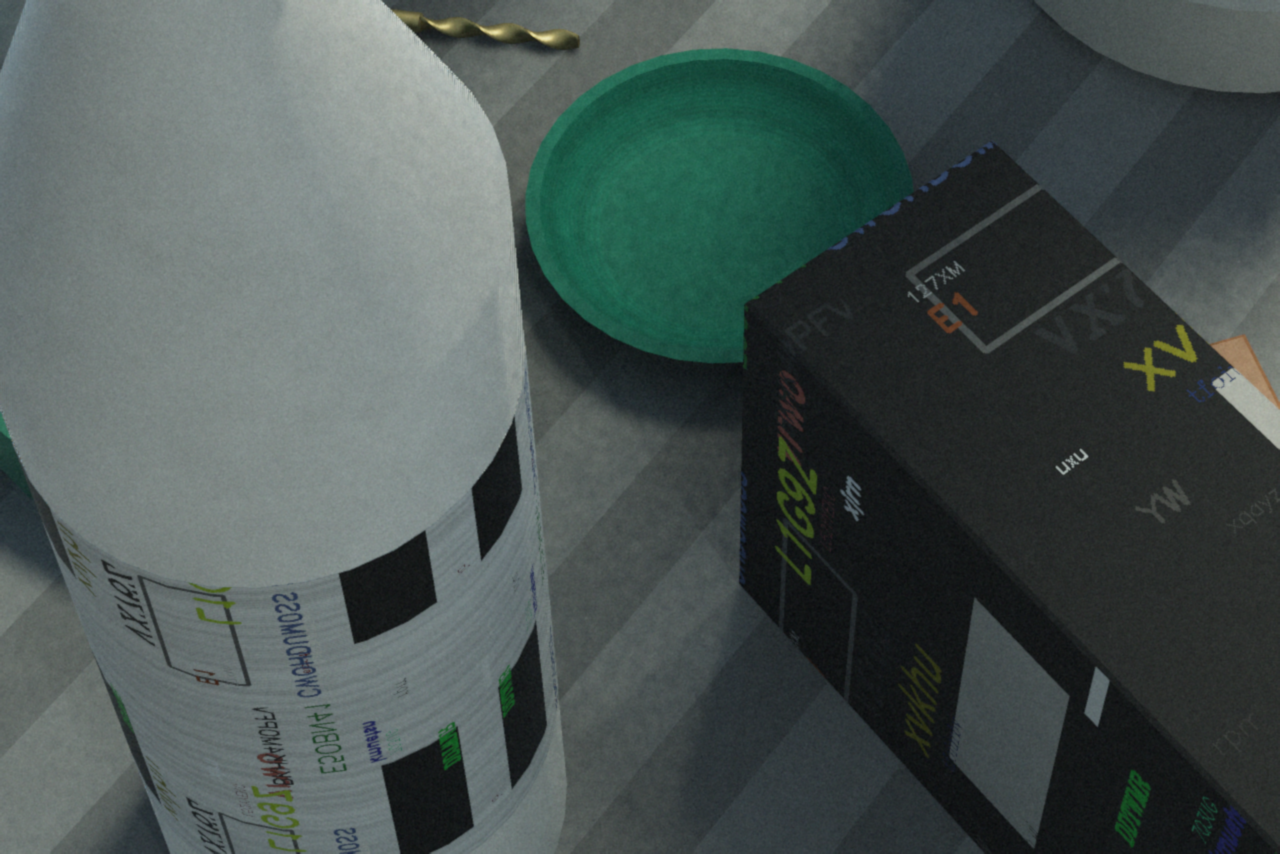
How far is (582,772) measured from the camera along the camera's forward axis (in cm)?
55.7

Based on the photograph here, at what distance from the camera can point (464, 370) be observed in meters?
0.39

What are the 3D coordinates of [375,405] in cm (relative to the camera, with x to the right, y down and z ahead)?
(-3.4, -0.3, 38.0)

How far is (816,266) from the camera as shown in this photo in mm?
497

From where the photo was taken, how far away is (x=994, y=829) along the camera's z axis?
534 mm

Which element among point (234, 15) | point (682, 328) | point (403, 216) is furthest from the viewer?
point (682, 328)

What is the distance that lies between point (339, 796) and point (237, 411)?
0.366 ft

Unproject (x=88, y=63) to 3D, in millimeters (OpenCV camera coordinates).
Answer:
(-66, -43, 348)

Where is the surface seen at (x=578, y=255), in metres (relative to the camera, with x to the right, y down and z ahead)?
(-0.013, -0.036, 0.611)

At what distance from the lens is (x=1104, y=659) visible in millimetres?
456

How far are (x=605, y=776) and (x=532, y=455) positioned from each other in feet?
0.41

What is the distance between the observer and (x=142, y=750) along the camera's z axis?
1.580 ft

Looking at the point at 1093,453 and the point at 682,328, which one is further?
the point at 682,328

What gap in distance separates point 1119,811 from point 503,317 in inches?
5.83

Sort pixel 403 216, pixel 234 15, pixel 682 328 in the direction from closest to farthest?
1. pixel 234 15
2. pixel 403 216
3. pixel 682 328

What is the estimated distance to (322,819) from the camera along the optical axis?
0.47m

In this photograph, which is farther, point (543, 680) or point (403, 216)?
point (543, 680)

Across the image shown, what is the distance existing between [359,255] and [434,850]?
6.18 inches

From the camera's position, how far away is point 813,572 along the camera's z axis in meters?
0.54

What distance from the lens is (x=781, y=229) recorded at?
61.8 centimetres

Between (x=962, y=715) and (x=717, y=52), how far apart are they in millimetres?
178

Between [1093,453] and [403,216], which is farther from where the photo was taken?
[1093,453]
